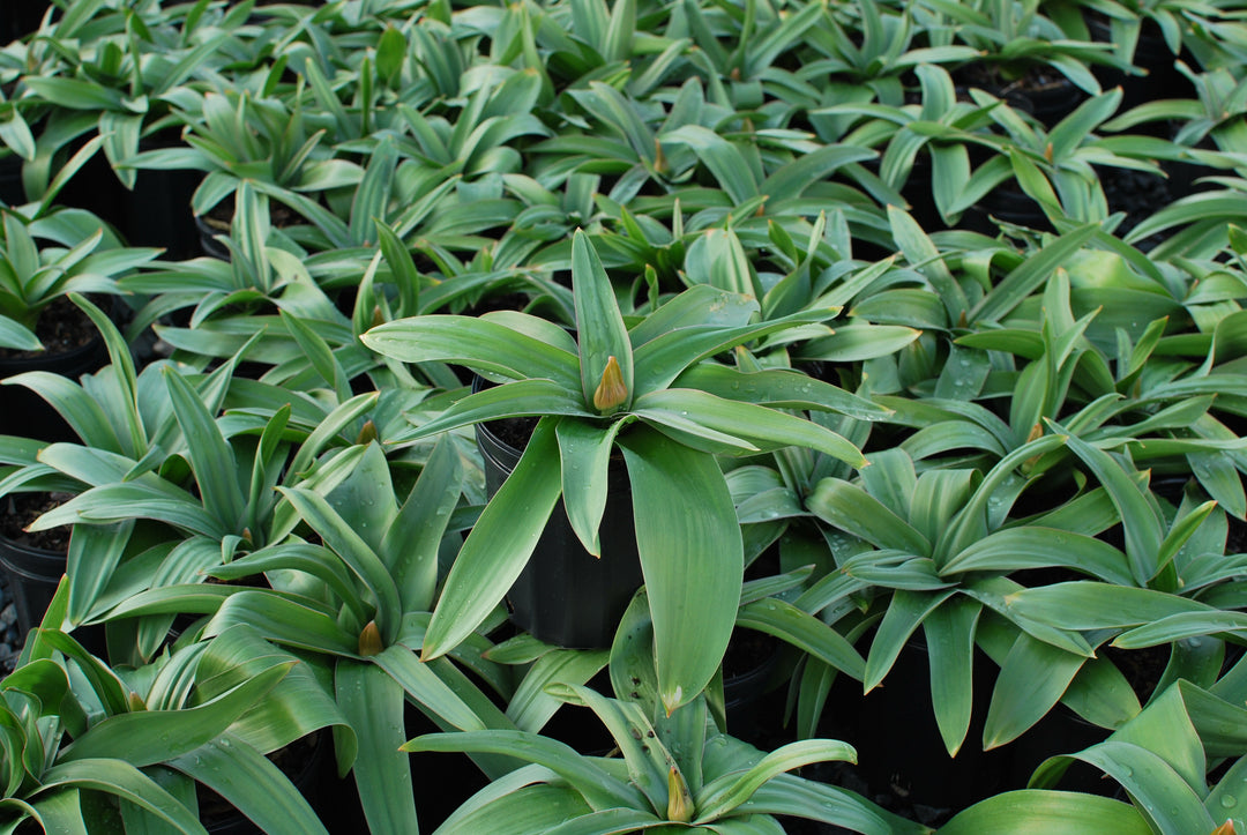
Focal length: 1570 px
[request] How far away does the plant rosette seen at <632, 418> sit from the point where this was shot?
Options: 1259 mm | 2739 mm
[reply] 1259 mm
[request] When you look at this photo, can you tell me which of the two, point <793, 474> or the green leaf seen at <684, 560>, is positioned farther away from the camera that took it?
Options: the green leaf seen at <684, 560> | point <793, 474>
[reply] point <793, 474>
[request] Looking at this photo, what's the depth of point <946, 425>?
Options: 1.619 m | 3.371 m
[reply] 1.619 m
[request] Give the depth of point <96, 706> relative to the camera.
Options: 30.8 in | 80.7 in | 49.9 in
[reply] 49.9 in
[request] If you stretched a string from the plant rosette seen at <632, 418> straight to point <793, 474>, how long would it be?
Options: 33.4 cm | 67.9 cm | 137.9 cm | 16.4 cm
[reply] 33.4 cm
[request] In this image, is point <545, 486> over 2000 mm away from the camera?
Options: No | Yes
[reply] No
